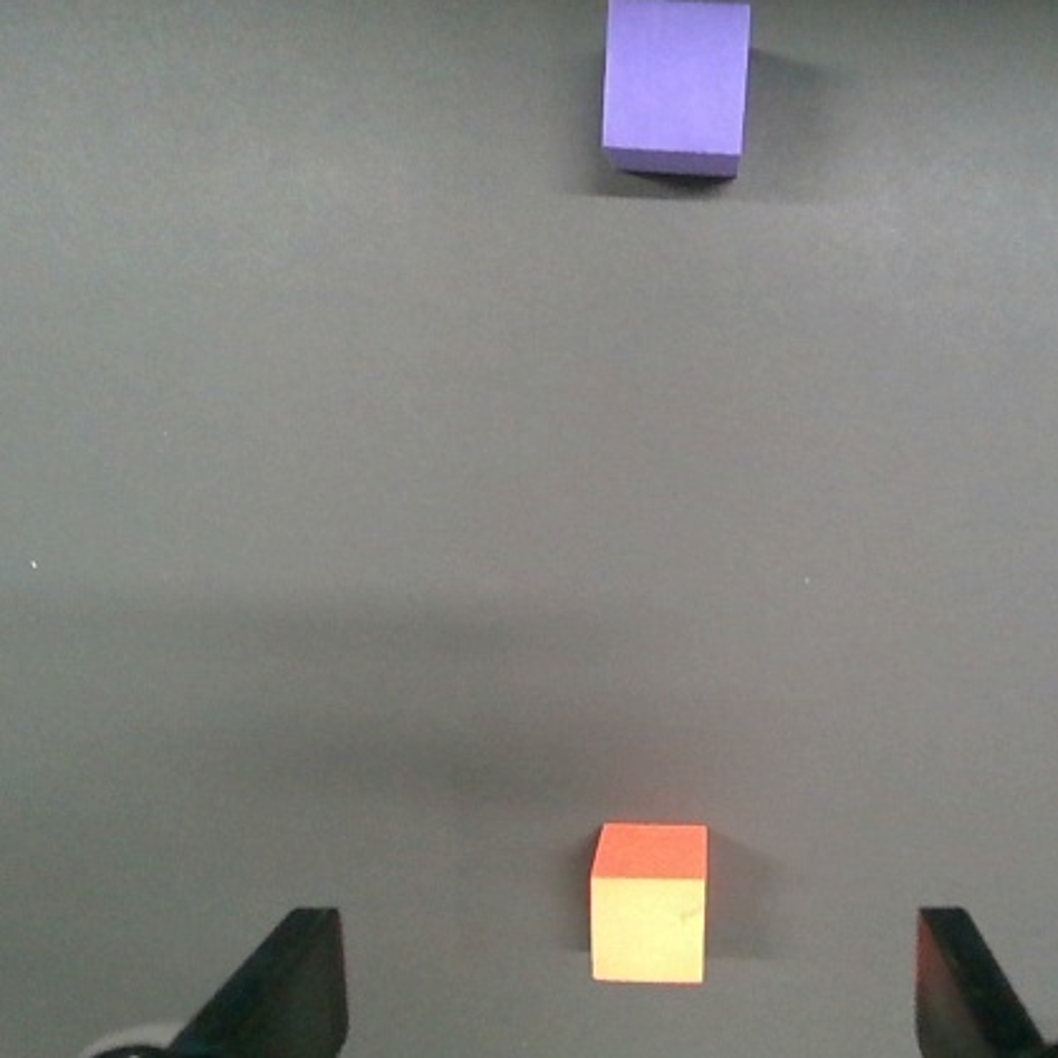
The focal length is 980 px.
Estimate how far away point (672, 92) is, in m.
0.418
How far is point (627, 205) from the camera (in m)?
0.487
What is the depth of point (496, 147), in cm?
48.2
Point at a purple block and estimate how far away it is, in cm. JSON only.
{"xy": [677, 51], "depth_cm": 41.3}
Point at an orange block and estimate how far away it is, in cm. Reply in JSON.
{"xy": [650, 872], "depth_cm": 52.1}
